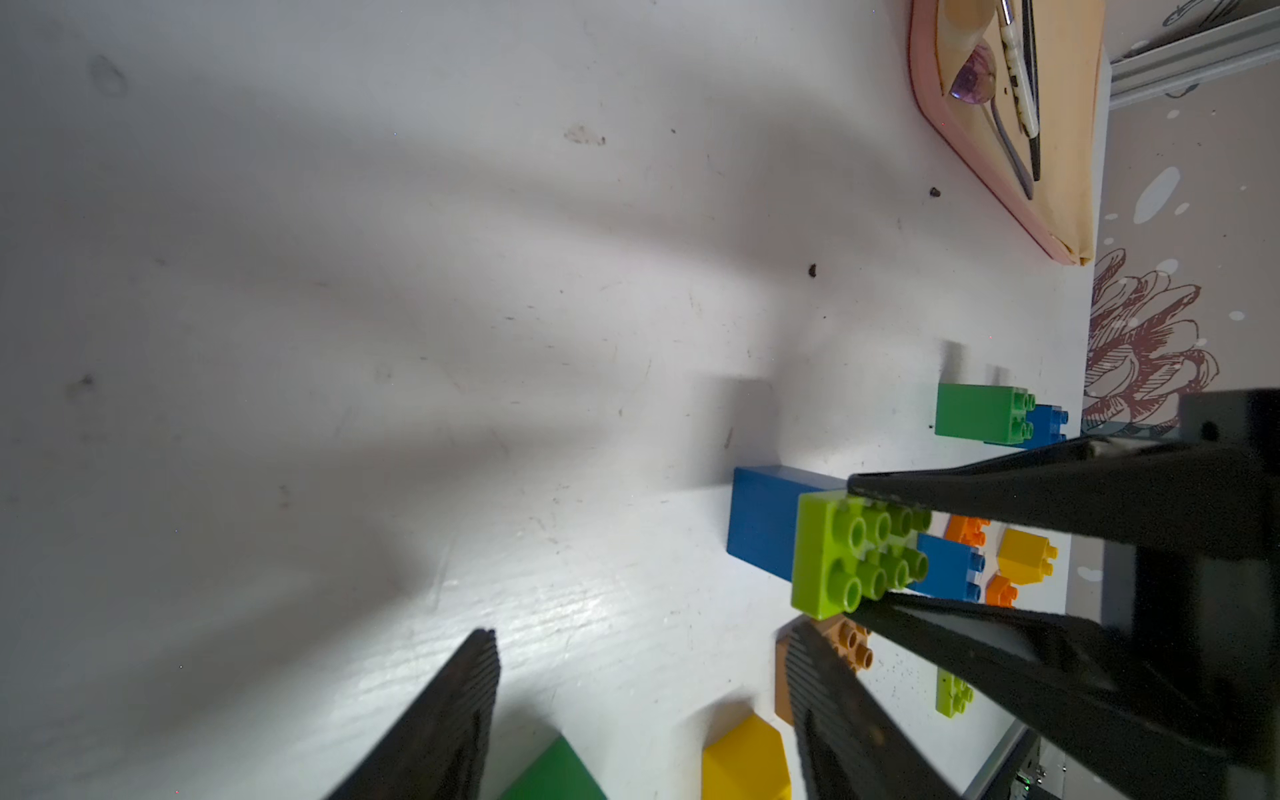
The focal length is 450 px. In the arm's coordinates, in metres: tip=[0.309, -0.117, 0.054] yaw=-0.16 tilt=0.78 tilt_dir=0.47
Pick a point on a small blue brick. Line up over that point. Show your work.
Small blue brick: pixel (767, 487)
Spot straight below the gripper: (547, 576)
Offset right in the picture ~ 0.079 m
Offset up in the picture ~ 0.015 m
Picture right, in the arm's axes = (cos(yaw), sin(yaw)) = (cos(-0.16), sin(-0.16)) = (0.987, -0.159)
Picture up, in the arm's axes = (-sin(yaw), cos(yaw)) = (0.159, 0.987)
Move = offset right * picture right + offset up * picture up = 0.079 * (0.987, -0.159) + 0.015 * (0.159, 0.987) = (0.080, 0.002) m
Goal = tip + move = (0.309, -0.117) + (0.080, 0.002) = (0.389, -0.115) m
Length of the move = sqrt(0.080**2 + 0.002**2) = 0.080 m
Lined up before the move (within 0.02 m)? 0.080 >= 0.02, so no
